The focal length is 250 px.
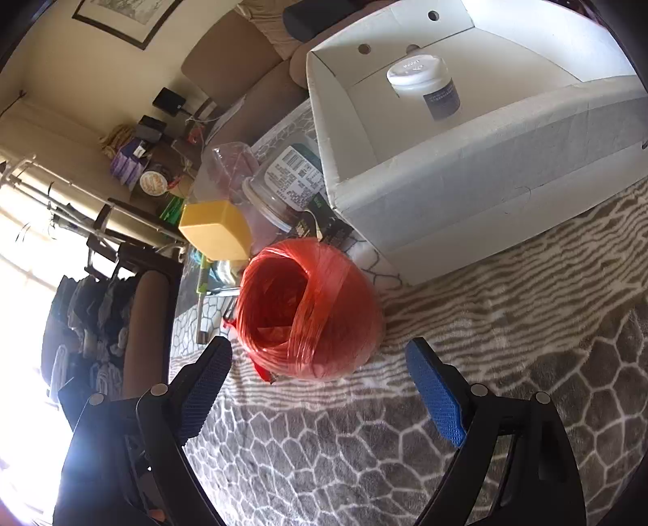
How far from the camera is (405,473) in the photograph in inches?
4.76

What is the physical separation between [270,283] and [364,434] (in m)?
0.133

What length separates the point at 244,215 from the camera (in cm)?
26.6

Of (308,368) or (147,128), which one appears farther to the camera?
(147,128)

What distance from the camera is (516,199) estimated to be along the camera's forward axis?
0.297ft

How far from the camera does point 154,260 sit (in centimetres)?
90.5

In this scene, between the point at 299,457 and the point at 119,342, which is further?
the point at 119,342

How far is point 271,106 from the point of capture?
84.6cm

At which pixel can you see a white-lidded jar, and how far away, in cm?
(427, 87), 12.3 cm

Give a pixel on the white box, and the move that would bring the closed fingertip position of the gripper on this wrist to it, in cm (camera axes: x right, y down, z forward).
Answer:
(466, 178), offset (5.8, -7.2, -4.7)

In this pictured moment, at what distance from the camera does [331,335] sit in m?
0.122

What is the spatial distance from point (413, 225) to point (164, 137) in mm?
2000

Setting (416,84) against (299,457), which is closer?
(416,84)

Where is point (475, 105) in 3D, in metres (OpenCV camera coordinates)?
(0.163, -0.170, 0.179)

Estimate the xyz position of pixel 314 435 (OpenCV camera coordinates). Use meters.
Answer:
(-0.004, 0.143, 0.179)

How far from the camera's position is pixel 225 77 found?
1.089m

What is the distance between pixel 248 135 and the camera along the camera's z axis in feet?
3.091

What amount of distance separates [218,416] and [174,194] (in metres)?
1.490

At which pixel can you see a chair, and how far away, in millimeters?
[146, 320], 779 millimeters

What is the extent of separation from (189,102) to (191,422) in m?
1.964
